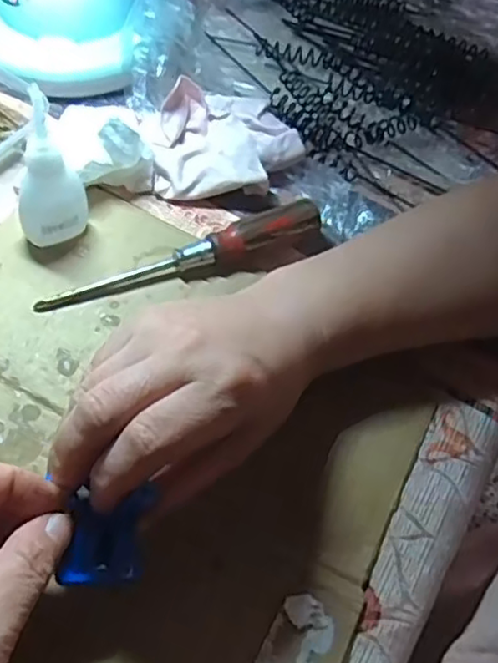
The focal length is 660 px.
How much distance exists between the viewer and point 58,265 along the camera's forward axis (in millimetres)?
344

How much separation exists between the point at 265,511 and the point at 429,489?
79 millimetres

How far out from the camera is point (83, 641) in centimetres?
24.7

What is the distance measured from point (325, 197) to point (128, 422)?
214mm

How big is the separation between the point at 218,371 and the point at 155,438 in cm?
3.4

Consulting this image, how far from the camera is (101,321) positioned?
0.328 m

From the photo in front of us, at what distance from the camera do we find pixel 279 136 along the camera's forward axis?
384mm

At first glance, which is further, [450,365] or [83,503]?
[450,365]

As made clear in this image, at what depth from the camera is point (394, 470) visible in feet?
1.026

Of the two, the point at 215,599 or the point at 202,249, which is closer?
the point at 215,599

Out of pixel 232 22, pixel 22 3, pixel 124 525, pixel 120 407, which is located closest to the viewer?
pixel 120 407

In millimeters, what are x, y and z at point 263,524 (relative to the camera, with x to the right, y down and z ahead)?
(6, 83, 284)

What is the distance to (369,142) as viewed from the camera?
0.421m

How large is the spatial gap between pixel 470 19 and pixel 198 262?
0.326 meters

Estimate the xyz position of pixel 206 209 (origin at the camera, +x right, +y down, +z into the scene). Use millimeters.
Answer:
(-25, -71, 380)

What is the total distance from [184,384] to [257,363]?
0.101 ft

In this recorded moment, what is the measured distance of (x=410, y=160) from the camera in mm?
421

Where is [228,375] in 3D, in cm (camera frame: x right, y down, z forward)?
(-0.8, 1.6, 23.8)

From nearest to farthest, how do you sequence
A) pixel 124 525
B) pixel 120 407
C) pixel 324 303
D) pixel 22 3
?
1. pixel 120 407
2. pixel 124 525
3. pixel 324 303
4. pixel 22 3

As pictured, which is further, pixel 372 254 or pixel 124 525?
pixel 372 254

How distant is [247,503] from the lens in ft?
0.938

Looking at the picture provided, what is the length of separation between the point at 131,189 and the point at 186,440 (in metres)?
0.191

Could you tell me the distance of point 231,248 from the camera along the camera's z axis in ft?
1.145
